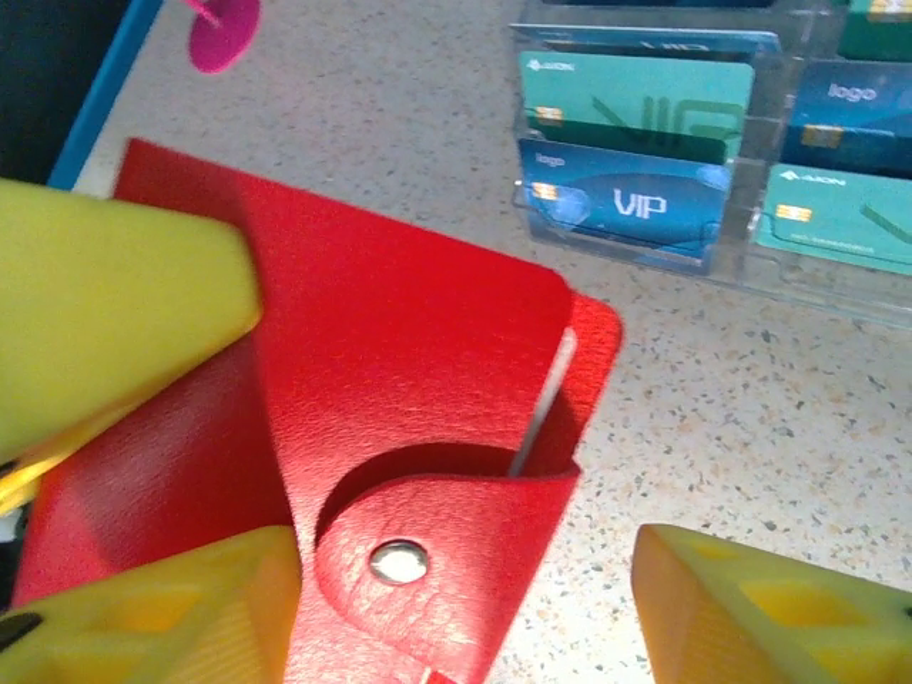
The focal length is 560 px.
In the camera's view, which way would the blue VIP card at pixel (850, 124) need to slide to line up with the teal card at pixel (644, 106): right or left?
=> left
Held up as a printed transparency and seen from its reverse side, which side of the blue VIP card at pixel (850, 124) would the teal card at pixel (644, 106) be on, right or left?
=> right
